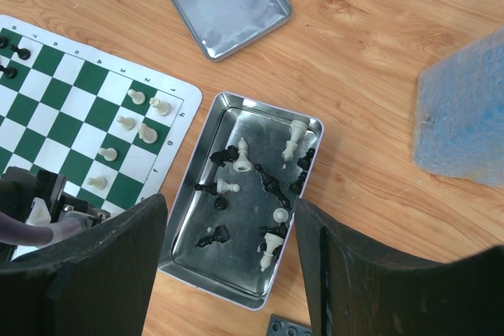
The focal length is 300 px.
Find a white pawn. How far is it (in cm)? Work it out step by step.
Location: (243, 166)
Edges: (242, 137), (242, 171)
Span in pixels = 171 - 137 = 34 px
Real span ≈ 3.9 cm
Depth = focal length × real span / span in pixels = 300 × 3.9 / 34 = 34.4 cm
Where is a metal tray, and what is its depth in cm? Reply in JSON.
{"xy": [218, 267], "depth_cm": 32.6}
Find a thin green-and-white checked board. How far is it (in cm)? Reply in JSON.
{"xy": [40, 124], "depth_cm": 38.7}
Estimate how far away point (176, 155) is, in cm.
35.6
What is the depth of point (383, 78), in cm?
33.6
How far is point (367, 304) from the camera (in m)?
0.063
